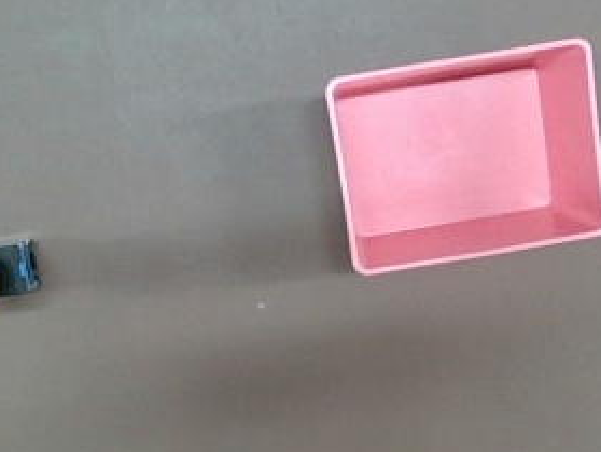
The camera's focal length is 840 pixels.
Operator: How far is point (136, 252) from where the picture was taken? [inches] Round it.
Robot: Approximately 20 inches.
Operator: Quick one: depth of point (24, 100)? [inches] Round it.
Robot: Approximately 20 inches.
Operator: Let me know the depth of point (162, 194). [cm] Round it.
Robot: Approximately 52 centimetres.
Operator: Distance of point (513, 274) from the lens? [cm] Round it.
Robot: Approximately 53 centimetres.
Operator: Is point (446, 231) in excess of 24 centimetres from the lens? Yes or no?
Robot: Yes.
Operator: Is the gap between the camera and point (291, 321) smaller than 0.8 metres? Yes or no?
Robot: Yes.
